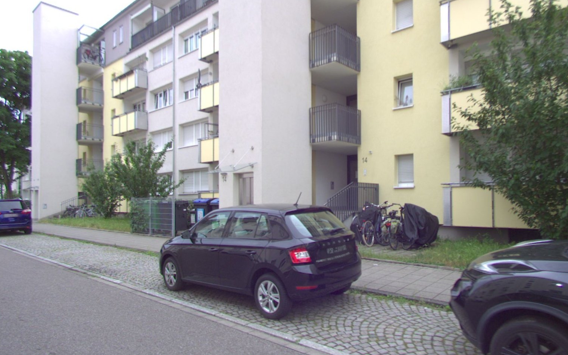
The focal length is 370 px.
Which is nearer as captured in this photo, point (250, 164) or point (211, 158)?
point (250, 164)

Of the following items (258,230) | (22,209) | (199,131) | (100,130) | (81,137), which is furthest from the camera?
(100,130)

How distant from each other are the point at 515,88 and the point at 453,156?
201 inches

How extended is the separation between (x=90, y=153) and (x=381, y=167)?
2777cm

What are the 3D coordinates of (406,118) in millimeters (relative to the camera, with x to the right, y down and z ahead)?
(4337, -2013, 13041)

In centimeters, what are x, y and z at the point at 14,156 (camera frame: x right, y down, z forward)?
(-2673, -195, 3800)

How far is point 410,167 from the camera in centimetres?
1315

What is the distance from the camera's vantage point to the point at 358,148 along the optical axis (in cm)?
1574

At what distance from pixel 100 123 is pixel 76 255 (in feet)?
83.6

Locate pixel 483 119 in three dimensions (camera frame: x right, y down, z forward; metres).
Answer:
(5.74, -1.62, 10.59)

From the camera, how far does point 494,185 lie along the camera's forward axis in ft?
33.8

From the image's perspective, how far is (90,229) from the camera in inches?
740

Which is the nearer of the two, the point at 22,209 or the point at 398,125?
the point at 398,125

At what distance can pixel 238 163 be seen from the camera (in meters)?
12.8

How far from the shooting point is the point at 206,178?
2156 cm

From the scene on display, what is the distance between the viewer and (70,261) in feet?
31.4

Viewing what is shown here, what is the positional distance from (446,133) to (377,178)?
2864mm

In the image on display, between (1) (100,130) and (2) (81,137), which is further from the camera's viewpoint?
(1) (100,130)

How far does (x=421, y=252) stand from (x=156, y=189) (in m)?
16.2

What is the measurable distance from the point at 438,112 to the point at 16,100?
43.8m

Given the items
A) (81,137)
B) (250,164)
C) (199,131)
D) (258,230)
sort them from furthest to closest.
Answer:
(81,137) → (199,131) → (250,164) → (258,230)

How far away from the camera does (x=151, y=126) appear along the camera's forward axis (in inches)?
1004

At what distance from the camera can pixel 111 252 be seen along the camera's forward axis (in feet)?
36.0
